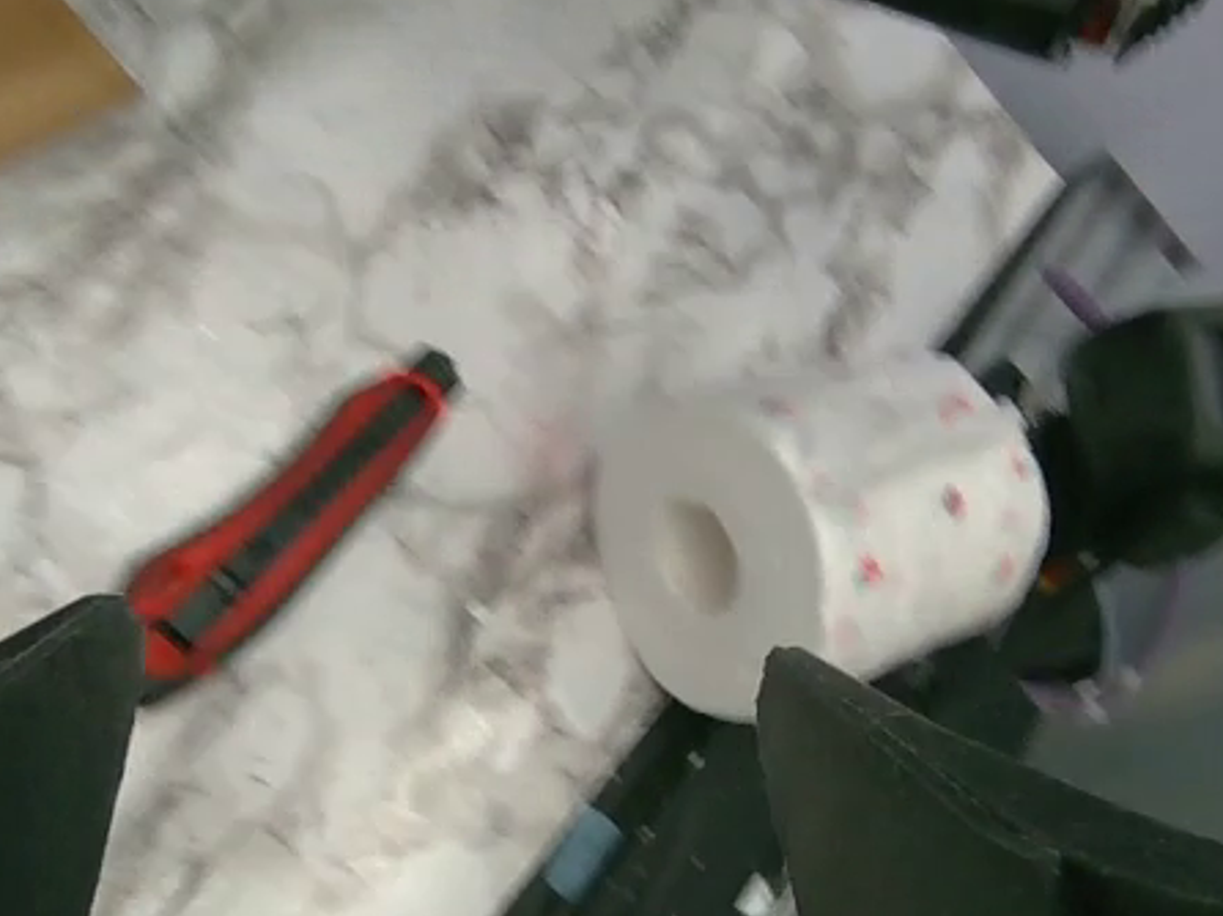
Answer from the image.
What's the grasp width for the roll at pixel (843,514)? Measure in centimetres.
10.0
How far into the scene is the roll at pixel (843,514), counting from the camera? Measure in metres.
0.319
